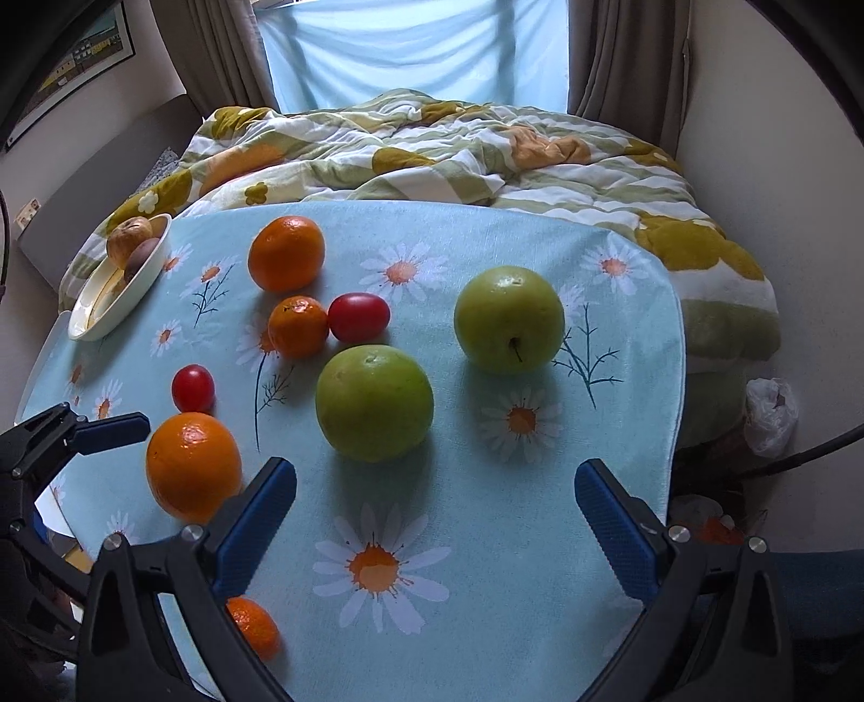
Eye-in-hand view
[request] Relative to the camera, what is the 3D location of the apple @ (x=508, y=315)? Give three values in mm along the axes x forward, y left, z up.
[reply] 138, -32, 23
